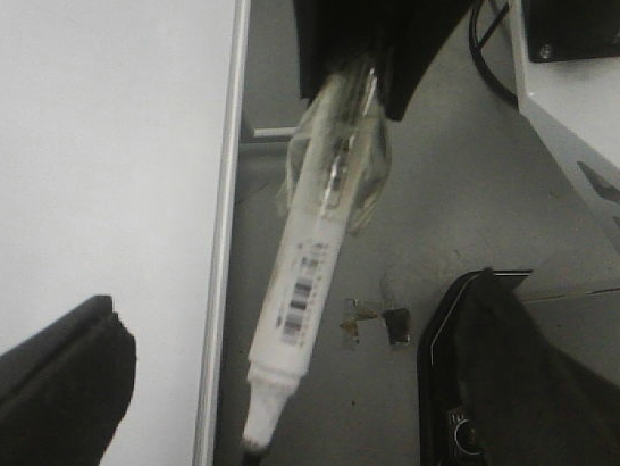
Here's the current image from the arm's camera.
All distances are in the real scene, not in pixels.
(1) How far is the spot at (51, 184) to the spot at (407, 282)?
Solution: 77.8 centimeters
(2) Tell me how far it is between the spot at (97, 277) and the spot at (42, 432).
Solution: 29.9 centimeters
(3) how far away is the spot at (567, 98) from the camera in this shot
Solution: 39.7 centimeters
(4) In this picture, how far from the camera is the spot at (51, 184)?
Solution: 35.2 centimeters
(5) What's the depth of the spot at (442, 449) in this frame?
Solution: 84.3 centimeters
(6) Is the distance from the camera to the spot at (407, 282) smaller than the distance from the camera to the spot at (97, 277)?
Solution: no
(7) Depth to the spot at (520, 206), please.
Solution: 106.8 centimeters
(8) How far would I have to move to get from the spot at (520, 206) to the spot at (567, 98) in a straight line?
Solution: 70.6 centimeters
